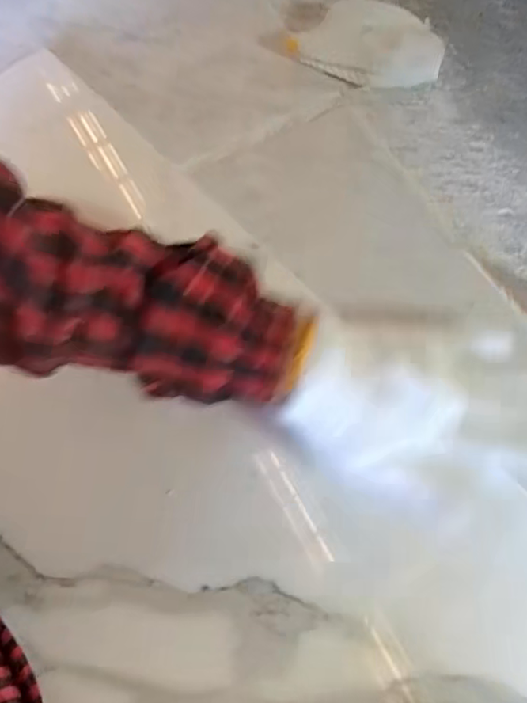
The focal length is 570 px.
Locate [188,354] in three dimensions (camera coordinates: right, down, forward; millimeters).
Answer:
(-35, 1, 285)

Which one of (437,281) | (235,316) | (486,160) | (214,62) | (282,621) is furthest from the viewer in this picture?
(214,62)

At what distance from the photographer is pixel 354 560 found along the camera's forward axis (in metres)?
0.320

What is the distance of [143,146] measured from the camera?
452 millimetres

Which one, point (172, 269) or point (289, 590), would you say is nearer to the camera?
point (172, 269)

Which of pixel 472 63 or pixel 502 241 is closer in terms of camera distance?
pixel 502 241

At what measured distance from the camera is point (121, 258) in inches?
11.02

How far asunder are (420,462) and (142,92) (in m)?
0.384

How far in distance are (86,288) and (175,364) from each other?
2.10 inches

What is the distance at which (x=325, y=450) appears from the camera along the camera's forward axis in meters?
0.311

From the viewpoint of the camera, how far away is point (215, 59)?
1.617ft

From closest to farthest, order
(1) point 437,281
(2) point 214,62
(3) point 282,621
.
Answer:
(3) point 282,621 < (1) point 437,281 < (2) point 214,62

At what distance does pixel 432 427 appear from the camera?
0.309 meters

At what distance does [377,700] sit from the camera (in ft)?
0.971

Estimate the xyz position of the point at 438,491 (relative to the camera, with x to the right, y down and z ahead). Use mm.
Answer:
(100, 79, 312)

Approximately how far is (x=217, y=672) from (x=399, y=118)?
41.8 centimetres

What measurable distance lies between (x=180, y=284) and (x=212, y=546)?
15.4 cm

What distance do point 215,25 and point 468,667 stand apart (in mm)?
520

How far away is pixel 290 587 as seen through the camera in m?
0.322

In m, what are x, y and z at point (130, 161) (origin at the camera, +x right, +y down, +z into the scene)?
(-0.100, -0.147, 0.456)

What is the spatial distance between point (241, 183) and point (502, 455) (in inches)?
10.75

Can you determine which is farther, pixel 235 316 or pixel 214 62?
pixel 214 62

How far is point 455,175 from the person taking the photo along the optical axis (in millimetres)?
433
